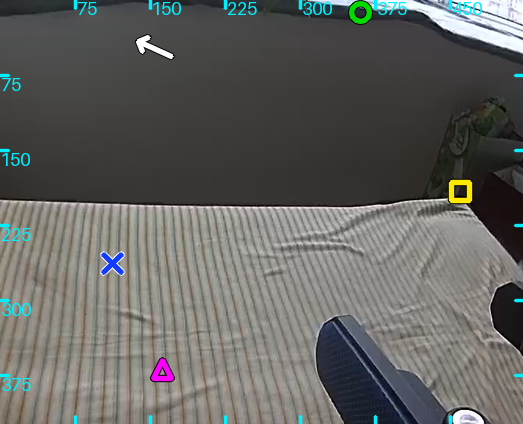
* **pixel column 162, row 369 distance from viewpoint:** 13.7 inches
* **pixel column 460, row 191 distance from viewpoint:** 42.6 inches
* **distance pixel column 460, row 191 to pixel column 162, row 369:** 36.7 inches
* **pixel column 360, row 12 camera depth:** 34.8 inches
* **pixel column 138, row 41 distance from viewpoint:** 31.3 inches
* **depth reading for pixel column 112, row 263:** 16.8 inches
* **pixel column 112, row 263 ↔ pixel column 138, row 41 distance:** 20.2 inches
